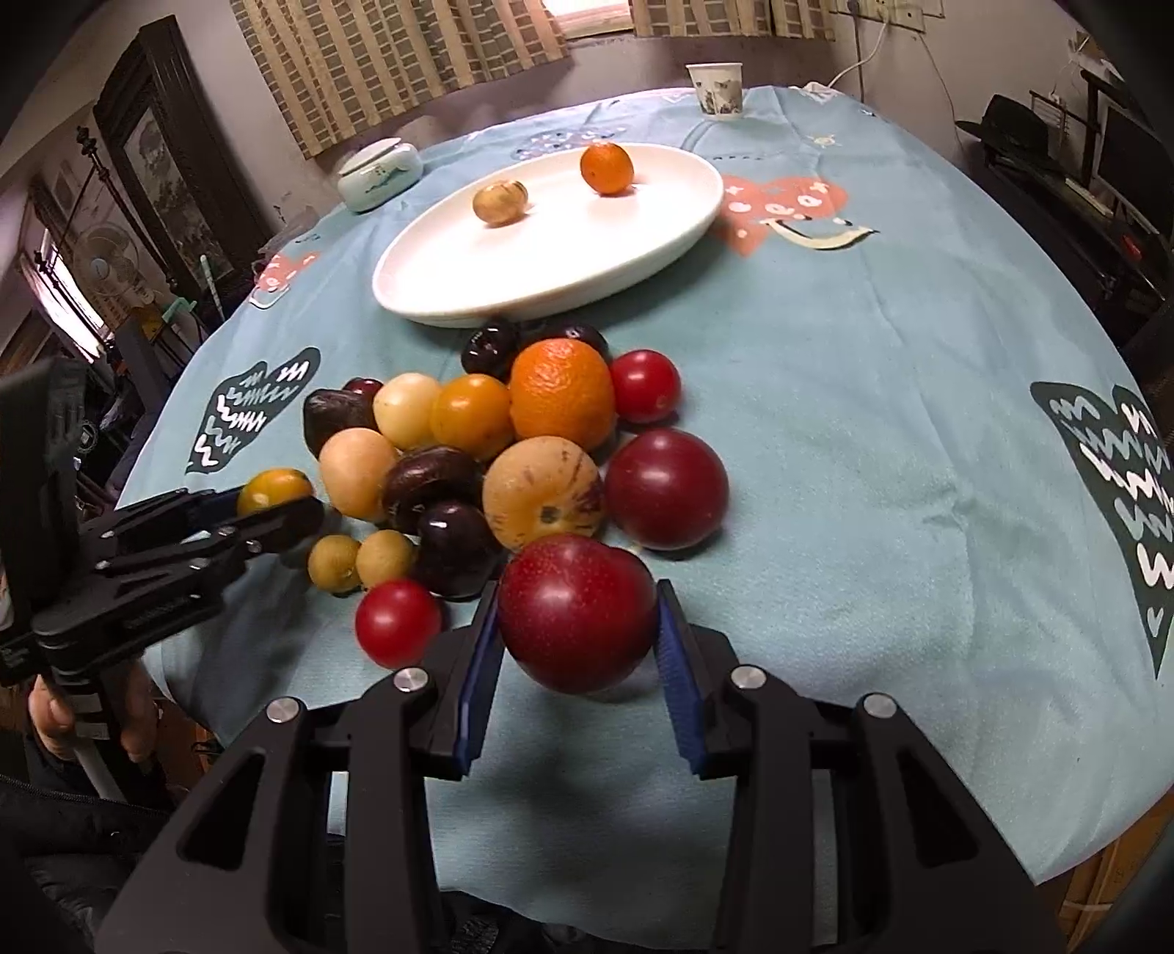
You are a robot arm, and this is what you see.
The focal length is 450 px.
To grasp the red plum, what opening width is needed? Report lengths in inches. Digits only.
1.5
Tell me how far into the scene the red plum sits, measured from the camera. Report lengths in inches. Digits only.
3.7
